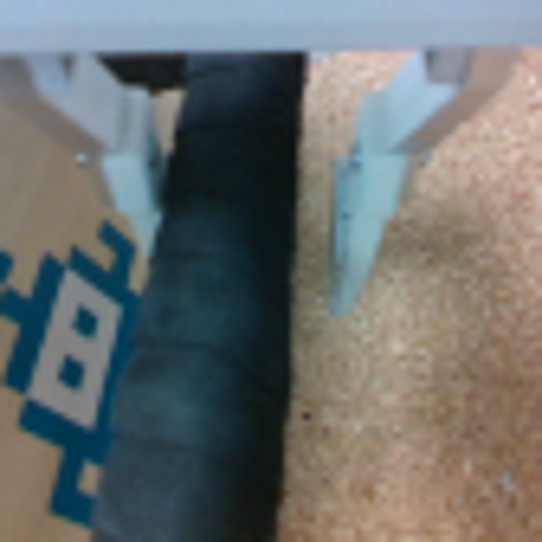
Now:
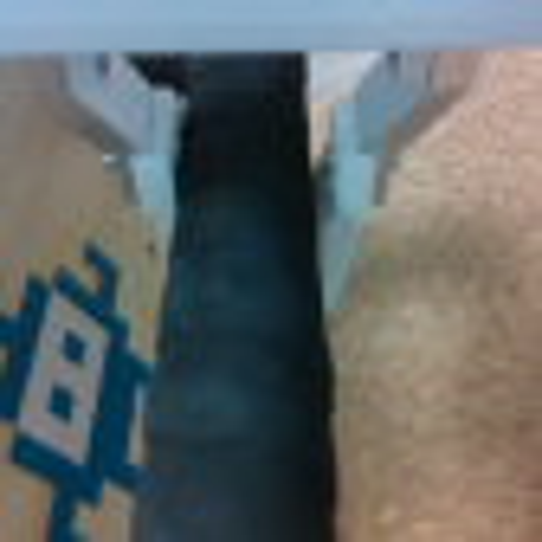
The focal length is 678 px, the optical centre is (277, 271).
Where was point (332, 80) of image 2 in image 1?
out of view
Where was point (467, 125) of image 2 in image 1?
out of view
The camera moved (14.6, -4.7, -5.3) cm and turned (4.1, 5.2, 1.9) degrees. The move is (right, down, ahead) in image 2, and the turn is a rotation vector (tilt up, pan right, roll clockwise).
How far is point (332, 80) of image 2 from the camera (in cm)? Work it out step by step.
Same point in image 1: out of view, so can't triangulate
Estimated depth ≈ 37.2 cm
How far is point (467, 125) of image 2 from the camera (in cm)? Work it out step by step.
Same point in image 1: out of view, so can't triangulate
Estimated depth ≈ 31.5 cm
